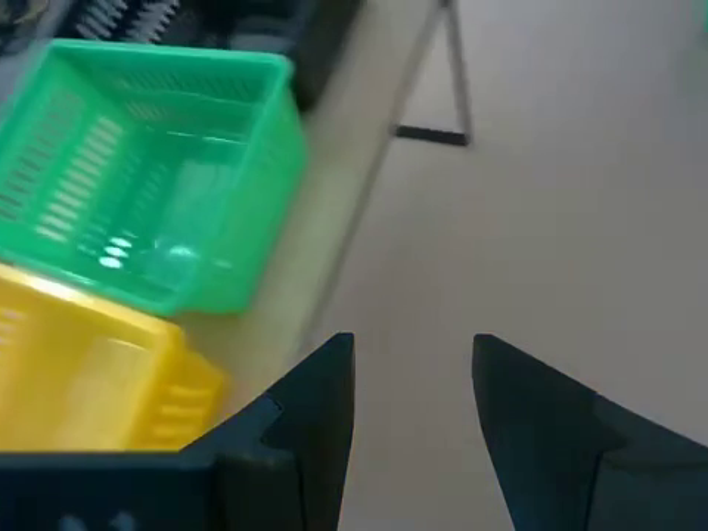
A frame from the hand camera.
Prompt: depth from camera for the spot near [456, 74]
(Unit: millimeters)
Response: 408 mm

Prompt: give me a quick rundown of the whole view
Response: Two dark gripper jaws come in from the bottom, with plain greyish floor or surface filling the right side. On the left are a green plastic basket, a yellow one below it and something black behind, all on a pale surface. A thin frame with a dark bar at its base shows near the top, and the image is a bit blurry.

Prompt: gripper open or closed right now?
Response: The gripper is open, with a clear gap between its two jaws.

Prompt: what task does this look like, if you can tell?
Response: Unclear, maybe moving near some baskets

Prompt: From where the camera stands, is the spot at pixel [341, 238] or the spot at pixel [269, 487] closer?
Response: The spot at pixel [269, 487]

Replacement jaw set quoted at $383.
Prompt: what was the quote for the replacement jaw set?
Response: The replacement jaw set was quoted at $383.

